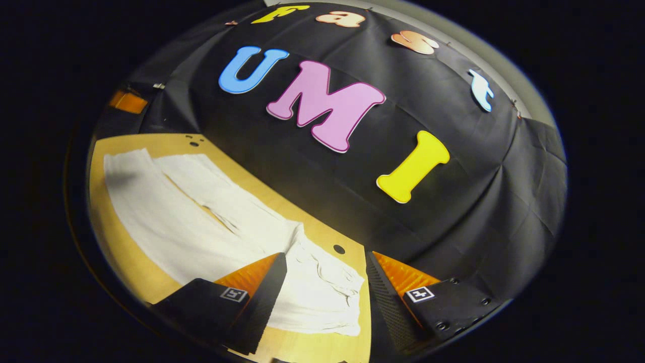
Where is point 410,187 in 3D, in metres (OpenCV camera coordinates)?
(0.333, 0.010, 0.550)

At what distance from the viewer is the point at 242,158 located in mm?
663

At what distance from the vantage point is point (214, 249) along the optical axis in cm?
24.1

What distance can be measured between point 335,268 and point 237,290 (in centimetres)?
43.0

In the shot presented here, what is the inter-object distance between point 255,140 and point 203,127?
15.91 inches

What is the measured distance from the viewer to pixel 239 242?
303mm

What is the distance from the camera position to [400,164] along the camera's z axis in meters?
0.532

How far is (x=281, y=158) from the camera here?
24.31 inches

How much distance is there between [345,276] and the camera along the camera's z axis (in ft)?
1.333

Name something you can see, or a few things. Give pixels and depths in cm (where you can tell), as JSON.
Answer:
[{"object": "bunched waist", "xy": [322, 282], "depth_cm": 34.1}, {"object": "cuffs", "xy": [126, 161]}]

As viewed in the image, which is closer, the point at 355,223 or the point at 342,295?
the point at 342,295

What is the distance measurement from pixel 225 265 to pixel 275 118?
1.894ft

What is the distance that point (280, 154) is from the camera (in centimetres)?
61.1

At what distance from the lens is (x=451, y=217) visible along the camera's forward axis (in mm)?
540

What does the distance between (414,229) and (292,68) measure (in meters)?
0.920

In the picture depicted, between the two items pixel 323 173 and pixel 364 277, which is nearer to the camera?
pixel 364 277

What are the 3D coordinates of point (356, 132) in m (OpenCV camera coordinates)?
(0.115, -0.208, 0.526)

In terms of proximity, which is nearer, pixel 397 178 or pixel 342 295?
pixel 342 295
